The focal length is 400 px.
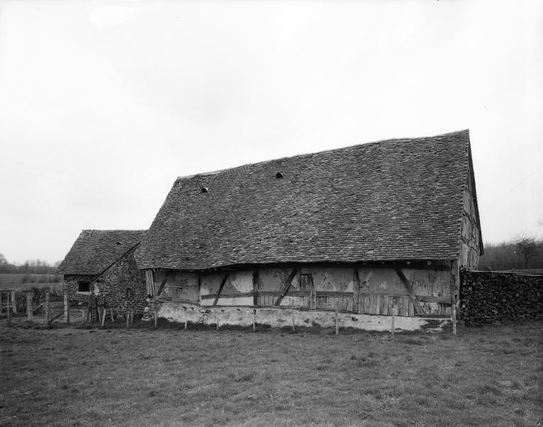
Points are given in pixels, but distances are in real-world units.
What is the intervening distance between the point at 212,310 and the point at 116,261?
8.81 meters

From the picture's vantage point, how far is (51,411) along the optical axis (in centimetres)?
816

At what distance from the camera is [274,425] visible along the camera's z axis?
657 cm

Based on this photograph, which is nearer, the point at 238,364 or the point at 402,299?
the point at 238,364

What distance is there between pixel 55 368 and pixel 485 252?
63.5 m

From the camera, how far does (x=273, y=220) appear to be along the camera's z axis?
61.5 ft

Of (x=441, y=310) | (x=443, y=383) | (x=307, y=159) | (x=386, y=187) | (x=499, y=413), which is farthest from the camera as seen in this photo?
(x=307, y=159)

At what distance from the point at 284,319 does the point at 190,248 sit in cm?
643

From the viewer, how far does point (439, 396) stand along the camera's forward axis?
7.50 m

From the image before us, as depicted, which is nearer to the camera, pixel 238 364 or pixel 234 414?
pixel 234 414

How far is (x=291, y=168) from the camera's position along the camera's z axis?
2195 cm

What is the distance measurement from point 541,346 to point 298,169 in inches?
541

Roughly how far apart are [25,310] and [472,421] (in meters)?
30.0

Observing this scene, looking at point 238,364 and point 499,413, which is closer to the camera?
point 499,413

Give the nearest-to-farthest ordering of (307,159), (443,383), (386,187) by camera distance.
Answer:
(443,383)
(386,187)
(307,159)

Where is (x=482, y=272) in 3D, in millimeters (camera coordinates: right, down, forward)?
(7609, 2136, 14438)

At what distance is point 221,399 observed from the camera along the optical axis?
26.5ft

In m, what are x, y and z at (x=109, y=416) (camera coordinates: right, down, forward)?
(-3.10, 3.88, 7.68)

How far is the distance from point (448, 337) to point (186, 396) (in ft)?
27.1

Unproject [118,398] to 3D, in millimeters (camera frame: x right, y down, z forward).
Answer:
(-3335, 4015, 8734)

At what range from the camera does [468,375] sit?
28.2 feet

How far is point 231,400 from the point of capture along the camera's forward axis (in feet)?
26.3

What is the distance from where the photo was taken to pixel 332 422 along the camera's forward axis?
6.59 meters
